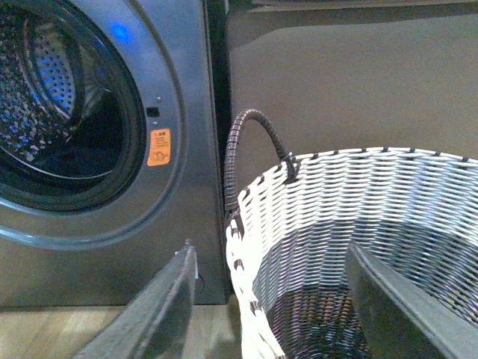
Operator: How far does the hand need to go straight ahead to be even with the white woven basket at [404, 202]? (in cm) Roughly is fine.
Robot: 30 centimetres from the fingertips.
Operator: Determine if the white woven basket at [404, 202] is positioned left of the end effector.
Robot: No.
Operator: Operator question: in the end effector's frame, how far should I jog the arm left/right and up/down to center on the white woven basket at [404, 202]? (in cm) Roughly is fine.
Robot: You'd move 24 centimetres right and 18 centimetres down.
